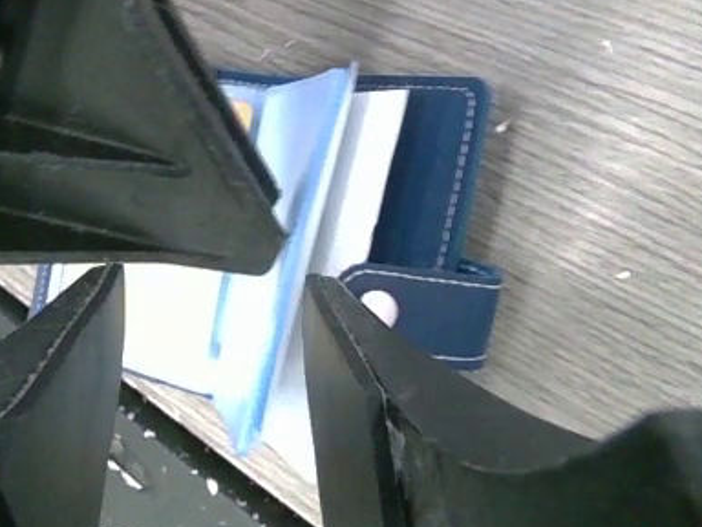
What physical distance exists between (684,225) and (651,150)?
20 millimetres

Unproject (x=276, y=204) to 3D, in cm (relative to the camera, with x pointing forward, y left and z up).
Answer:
(20.0, 1.9, 1.5)

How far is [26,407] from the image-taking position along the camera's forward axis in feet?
0.26

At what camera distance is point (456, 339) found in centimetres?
18.1

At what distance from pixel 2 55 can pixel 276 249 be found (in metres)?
0.07

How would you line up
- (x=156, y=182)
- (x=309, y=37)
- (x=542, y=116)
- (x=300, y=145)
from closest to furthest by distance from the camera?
(x=156, y=182), (x=300, y=145), (x=542, y=116), (x=309, y=37)

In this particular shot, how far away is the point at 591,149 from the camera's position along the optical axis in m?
0.22

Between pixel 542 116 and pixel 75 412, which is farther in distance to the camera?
pixel 542 116

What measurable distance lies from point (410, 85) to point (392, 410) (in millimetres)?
124

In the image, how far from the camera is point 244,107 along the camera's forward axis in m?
0.24

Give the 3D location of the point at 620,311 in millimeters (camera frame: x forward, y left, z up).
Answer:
(215, -67, -12)

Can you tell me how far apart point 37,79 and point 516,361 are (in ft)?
0.47

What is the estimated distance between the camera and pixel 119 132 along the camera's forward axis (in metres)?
0.15

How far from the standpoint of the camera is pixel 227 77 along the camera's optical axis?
9.75 inches

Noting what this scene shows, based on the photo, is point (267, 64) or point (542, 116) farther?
point (267, 64)

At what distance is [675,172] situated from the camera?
0.21 meters

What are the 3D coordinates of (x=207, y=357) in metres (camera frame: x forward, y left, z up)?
(0.240, 0.044, -0.029)

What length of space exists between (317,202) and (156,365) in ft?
0.32

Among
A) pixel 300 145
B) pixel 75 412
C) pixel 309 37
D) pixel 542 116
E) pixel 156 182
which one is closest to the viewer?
pixel 75 412

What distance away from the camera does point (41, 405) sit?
0.267 feet

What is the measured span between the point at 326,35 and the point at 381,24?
1.7 centimetres

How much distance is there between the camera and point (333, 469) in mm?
105

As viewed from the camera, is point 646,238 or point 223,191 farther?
point 646,238
